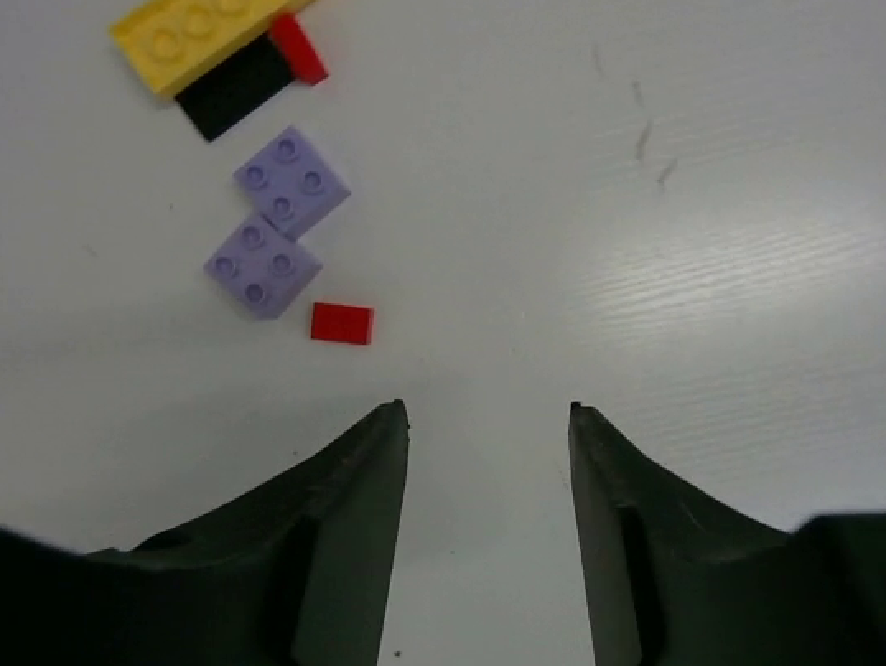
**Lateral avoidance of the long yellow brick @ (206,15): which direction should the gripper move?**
right

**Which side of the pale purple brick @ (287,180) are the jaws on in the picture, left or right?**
right

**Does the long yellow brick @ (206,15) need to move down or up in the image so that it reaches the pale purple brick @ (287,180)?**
down

